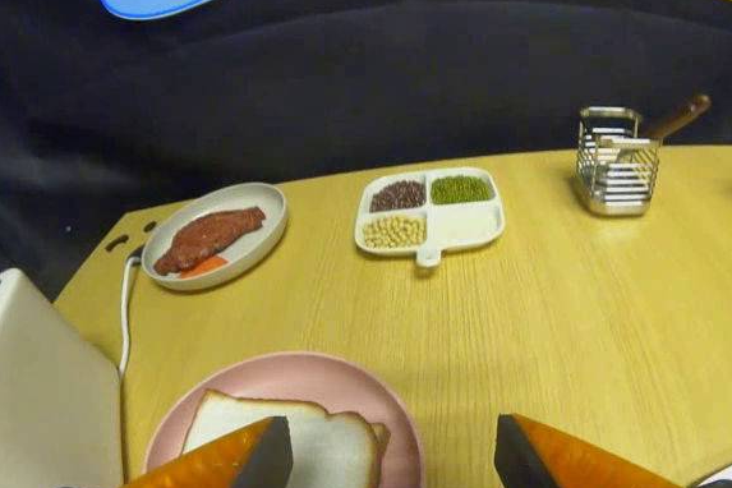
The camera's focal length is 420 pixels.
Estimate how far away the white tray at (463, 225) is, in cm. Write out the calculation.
Real size ≈ 15.8 cm
Edges: (354, 226), (502, 210)
Apparent size = √((502 - 354)² + (226 - 210)²) = 149 px
Distance = focal length × real size / apparent size = 420 × 15.8 / 149 = 44.5 cm
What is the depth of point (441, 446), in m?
0.246
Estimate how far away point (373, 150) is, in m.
0.597
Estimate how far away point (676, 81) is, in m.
0.480
